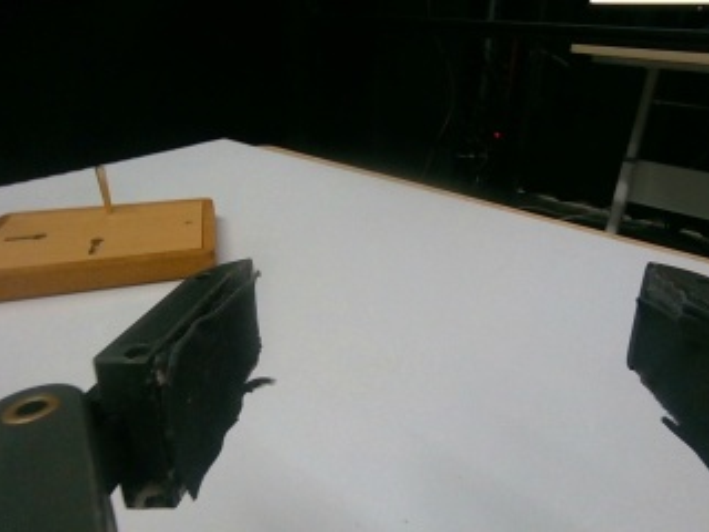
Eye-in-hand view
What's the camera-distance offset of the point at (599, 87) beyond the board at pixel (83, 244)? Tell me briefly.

1345 mm.

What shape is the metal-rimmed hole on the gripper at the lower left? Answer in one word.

Round

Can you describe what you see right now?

Two dark, worn gripper fingers reach over a white tabletop with a wooden block holding a thin upright peg on the left, while the background is mostly dark with another table at the upper right.

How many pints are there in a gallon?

Eight pints

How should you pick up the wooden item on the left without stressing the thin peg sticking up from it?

Grip the base by its sides.

